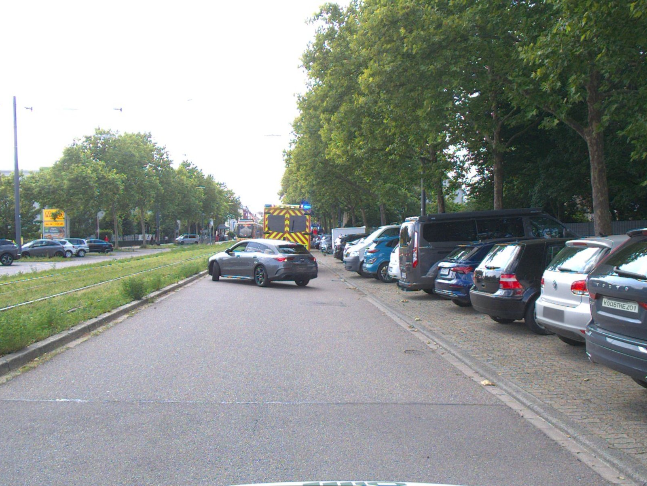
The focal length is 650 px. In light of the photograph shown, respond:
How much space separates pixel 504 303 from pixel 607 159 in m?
16.5

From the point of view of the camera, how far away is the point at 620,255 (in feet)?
19.4

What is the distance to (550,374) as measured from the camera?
24.4 ft

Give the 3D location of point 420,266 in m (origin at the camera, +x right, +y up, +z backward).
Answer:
(2.41, -0.56, -16.24)

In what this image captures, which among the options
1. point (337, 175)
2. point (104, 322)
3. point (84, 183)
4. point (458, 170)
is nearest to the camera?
point (104, 322)

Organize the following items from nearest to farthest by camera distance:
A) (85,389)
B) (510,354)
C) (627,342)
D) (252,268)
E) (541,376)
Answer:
(627,342) → (85,389) → (541,376) → (510,354) → (252,268)

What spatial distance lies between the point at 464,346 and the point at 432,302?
612 centimetres

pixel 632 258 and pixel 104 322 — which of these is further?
pixel 104 322

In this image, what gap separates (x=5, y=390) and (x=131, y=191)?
68492 mm

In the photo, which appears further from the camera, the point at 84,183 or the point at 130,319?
the point at 84,183

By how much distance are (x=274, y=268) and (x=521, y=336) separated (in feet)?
36.2

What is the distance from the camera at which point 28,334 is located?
8.19 m

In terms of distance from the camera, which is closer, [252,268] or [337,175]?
[252,268]

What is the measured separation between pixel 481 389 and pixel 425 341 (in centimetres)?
313

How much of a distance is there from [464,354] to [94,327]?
5.89m

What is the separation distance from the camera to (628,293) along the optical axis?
553 centimetres

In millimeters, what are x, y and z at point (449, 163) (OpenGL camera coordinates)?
(6611, 3969, -34393)

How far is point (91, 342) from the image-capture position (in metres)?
9.44

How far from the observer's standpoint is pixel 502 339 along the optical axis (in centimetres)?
981

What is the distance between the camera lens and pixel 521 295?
1024cm

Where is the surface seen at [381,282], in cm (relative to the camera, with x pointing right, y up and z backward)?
(204, -129, -2275)

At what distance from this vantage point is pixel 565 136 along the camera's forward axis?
1094 inches

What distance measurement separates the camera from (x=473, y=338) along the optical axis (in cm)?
996
